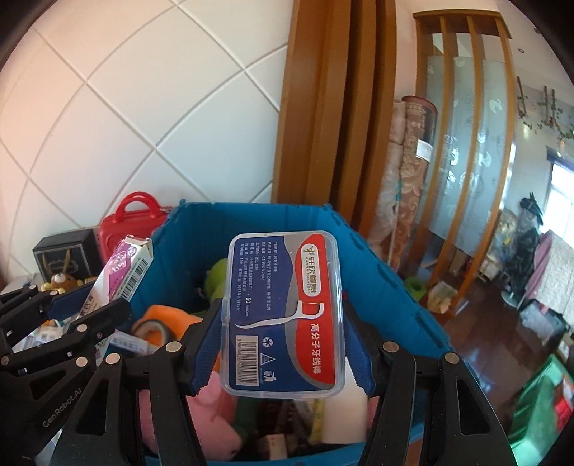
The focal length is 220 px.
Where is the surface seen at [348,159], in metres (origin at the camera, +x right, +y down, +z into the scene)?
(0.245, -0.320, 0.761)

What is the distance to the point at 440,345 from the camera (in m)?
0.188

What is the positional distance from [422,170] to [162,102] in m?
1.160

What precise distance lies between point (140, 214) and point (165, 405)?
0.689m

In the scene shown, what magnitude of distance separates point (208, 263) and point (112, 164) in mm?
494

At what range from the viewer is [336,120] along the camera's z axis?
664 millimetres

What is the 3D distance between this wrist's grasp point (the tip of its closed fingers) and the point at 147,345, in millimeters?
156

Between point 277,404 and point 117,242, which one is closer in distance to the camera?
point 277,404

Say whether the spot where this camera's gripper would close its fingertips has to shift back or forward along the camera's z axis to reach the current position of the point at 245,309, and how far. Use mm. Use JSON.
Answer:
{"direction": "back", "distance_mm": 33}

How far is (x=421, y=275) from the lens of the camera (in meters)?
1.182

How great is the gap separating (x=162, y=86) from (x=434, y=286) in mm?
1601

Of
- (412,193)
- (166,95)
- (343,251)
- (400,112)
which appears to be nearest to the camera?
(343,251)

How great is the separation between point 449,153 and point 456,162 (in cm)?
6.6

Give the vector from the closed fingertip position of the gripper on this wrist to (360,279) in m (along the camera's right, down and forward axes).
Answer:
(0.139, 0.026, 0.251)

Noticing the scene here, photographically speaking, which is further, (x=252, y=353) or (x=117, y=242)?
(x=117, y=242)

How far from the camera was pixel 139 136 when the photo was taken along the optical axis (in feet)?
1.820

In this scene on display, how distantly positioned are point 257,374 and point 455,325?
2305mm

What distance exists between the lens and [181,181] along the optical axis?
69.8cm

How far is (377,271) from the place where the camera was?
334 millimetres

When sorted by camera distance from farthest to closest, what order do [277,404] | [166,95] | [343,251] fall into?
[166,95] > [343,251] > [277,404]

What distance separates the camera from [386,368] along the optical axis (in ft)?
0.207

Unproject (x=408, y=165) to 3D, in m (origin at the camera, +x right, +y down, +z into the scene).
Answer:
(0.613, -0.388, 0.908)

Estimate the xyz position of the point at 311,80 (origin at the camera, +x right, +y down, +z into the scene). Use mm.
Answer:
(97, -559, 595)

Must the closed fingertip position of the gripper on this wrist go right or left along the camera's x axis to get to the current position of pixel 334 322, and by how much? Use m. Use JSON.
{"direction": "right", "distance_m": 0.021}

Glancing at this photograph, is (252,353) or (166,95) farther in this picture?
(166,95)

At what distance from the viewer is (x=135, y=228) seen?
548 millimetres

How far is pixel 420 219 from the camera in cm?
110.9
